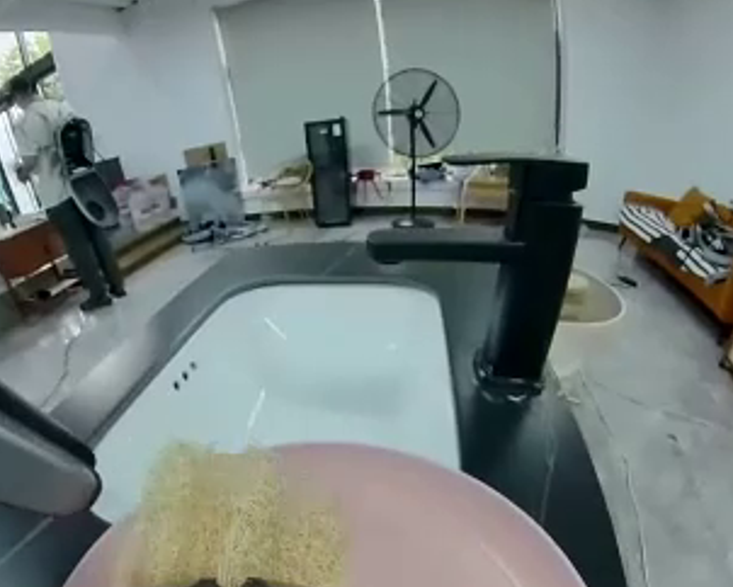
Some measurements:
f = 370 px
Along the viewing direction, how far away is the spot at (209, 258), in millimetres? Approximately 3151 mm
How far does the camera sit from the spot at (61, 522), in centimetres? Approximately 15.2 cm
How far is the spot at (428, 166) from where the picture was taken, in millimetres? Approximately 3988 mm
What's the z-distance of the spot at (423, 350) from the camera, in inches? Approximately 18.7 in
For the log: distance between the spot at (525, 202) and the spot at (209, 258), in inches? Approximately 128.2 in
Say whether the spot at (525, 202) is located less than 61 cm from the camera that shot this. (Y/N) Y
